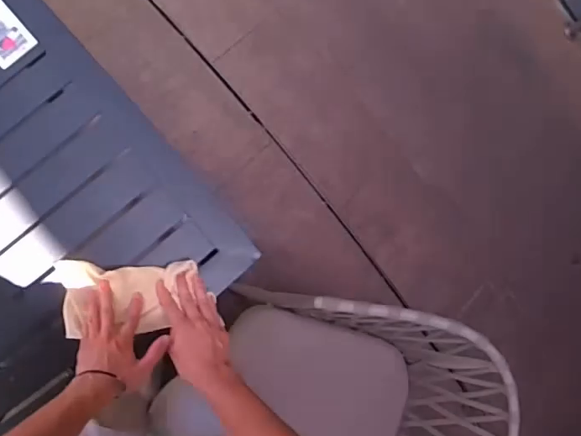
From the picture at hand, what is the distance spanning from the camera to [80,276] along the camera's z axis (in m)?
0.699

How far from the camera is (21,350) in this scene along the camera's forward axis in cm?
69.3

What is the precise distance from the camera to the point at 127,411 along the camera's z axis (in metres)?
0.928

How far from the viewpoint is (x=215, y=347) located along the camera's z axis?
68.4 cm

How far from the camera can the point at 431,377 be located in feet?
3.678

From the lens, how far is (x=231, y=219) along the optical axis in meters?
0.810

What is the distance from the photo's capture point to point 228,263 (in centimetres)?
80.5

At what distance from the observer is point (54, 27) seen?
0.722 meters

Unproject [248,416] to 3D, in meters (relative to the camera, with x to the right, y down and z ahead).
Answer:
(-0.034, 0.217, 0.540)

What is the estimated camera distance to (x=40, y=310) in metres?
0.701
